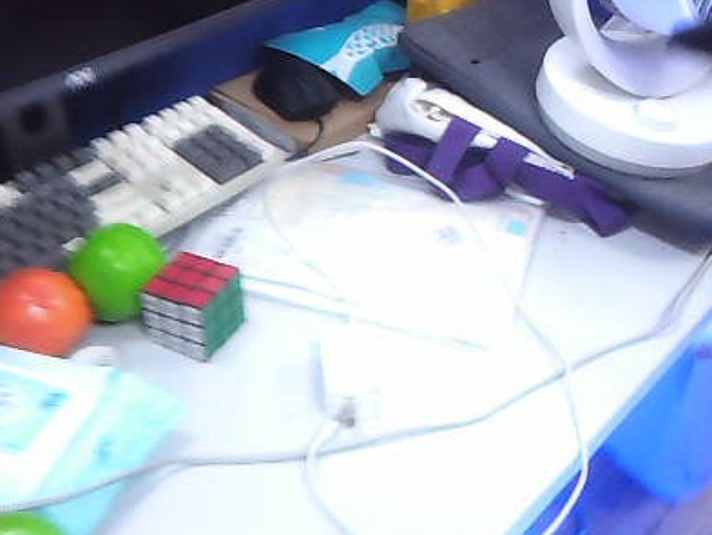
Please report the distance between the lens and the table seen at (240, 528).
~556 mm.
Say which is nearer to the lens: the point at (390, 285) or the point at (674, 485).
The point at (390, 285).
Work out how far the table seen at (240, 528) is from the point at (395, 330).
~217 mm.
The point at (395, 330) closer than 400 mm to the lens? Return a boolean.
False
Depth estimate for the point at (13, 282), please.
~640 mm.
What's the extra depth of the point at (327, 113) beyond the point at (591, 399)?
~299 mm.
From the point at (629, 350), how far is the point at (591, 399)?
~69 mm.
